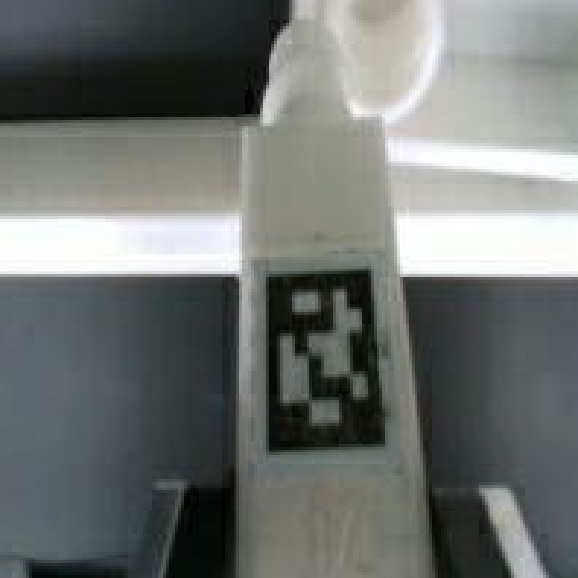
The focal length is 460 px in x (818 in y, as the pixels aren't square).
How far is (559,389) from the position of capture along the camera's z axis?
0.834 feet

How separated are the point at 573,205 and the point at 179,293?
174 mm

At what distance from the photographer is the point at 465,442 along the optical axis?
28.8 cm

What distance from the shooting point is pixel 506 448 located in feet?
0.95

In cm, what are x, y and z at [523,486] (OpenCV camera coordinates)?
(15.9, 7.5, 31.1)

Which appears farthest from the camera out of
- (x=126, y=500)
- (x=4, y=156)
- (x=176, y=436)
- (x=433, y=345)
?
(x=126, y=500)

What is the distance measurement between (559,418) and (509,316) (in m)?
0.07

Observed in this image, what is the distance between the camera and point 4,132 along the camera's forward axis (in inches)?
7.35

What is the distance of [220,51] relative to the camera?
0.17 m

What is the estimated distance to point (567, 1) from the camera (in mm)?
146

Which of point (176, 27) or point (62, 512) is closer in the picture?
point (176, 27)

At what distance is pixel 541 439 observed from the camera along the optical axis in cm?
28.1

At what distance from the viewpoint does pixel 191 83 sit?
0.570 feet

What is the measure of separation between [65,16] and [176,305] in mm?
99

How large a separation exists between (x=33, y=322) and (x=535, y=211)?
0.815 feet

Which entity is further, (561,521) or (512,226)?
(561,521)

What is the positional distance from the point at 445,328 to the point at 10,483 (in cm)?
33.3

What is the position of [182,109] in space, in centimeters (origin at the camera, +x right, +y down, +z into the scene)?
(-4.2, -4.0, 18.0)

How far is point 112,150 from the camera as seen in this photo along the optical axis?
0.583 feet

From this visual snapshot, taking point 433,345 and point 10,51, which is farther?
point 433,345

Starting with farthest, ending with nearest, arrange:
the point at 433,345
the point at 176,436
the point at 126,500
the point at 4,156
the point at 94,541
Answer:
the point at 94,541 → the point at 126,500 → the point at 176,436 → the point at 433,345 → the point at 4,156

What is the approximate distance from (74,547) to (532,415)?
0.38 metres

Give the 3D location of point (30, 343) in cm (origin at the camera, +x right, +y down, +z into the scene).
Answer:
(-14.8, 1.7, 26.9)
